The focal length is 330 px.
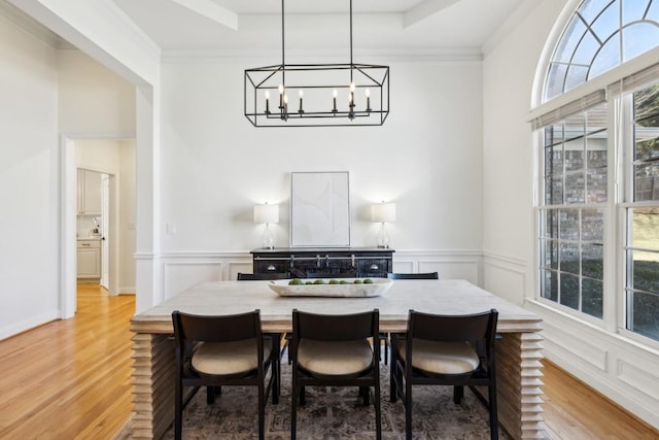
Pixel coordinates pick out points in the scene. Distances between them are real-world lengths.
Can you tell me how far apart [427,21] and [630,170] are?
2.38 metres

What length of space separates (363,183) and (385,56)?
1582 millimetres

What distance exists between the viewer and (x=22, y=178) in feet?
12.2

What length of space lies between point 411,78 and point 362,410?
3648mm

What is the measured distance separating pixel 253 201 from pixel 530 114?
3089 millimetres

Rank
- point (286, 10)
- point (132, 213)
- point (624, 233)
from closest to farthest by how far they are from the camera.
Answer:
point (624, 233), point (286, 10), point (132, 213)

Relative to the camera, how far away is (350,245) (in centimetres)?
405

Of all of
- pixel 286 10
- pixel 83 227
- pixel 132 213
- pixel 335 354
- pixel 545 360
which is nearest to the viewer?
pixel 335 354

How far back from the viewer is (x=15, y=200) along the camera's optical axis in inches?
144

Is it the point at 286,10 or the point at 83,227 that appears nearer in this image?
the point at 286,10

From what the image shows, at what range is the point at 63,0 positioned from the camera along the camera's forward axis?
101 inches

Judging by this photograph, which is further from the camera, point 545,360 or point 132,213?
point 132,213

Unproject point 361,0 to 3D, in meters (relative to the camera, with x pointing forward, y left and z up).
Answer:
(3.38, -0.33, 2.25)

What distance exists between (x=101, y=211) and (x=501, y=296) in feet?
22.1

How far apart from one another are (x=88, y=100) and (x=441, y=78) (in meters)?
4.45

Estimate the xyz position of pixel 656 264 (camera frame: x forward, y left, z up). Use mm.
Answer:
(2021, -2005, -272)

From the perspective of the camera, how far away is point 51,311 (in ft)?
13.4

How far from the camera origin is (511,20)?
11.0ft

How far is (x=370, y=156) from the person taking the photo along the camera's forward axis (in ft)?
13.4

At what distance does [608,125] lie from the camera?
231 cm

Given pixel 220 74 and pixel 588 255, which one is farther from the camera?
pixel 220 74

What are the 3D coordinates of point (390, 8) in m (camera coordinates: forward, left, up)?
(3.53, -0.66, 2.26)

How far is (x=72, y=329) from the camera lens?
379cm
